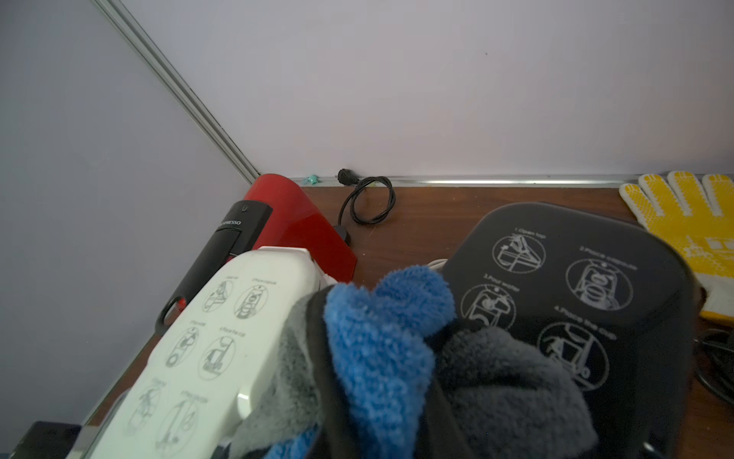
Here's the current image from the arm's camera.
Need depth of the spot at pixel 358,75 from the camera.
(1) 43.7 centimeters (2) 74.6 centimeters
1
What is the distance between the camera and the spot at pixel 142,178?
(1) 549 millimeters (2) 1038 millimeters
1
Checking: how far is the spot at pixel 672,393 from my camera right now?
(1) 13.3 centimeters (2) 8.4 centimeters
2
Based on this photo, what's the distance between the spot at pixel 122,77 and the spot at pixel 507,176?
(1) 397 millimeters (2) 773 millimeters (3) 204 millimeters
2
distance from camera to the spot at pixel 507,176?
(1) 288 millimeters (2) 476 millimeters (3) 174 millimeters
2
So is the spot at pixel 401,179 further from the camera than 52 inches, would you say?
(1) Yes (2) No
2
